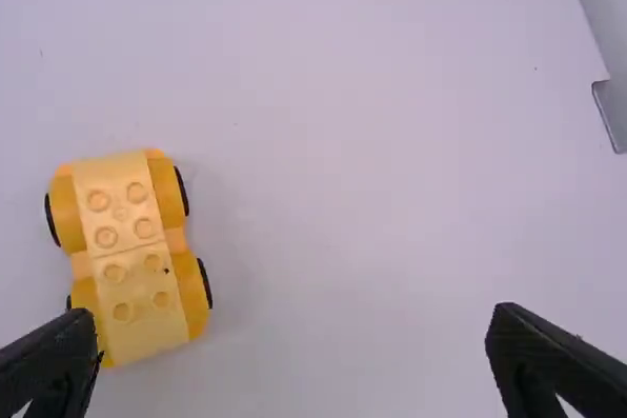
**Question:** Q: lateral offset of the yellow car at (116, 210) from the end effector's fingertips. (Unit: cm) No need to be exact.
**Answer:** Left 8cm

